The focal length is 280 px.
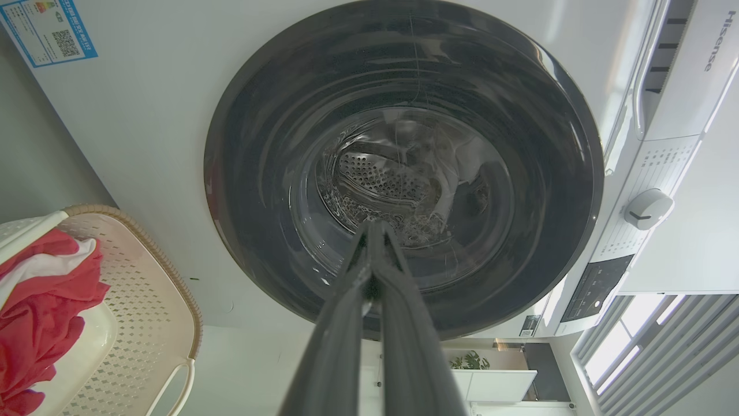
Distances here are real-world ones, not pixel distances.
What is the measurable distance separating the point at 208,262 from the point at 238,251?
0.125 metres

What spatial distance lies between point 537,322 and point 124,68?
0.665 m

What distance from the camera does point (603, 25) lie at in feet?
0.783

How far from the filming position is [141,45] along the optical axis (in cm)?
29.4

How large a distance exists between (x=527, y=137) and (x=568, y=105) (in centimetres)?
4.4

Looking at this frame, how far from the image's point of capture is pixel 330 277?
45.6 centimetres

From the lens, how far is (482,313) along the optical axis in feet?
1.423

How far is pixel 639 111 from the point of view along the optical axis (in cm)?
27.2

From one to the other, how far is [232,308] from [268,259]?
226 mm

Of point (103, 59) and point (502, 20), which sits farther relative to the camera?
point (103, 59)

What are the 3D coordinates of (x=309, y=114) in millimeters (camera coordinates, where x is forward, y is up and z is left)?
(312, 117, 69)

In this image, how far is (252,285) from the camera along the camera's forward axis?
0.500m

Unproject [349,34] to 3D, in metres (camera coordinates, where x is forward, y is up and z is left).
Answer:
(0.251, 0.168, 0.020)

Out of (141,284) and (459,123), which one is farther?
(141,284)

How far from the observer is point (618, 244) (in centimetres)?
35.8

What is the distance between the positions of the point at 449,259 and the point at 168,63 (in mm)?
442

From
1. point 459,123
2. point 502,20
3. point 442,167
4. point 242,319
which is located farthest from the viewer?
point 242,319

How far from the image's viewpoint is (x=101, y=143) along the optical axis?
371mm

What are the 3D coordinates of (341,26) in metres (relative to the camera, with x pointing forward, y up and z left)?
(0.248, 0.173, 0.027)

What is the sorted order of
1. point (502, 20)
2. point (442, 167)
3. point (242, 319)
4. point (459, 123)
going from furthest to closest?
point (242, 319)
point (442, 167)
point (459, 123)
point (502, 20)

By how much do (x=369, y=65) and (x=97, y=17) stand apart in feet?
1.001

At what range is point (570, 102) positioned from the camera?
249 mm

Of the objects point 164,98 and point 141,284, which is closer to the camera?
point 164,98
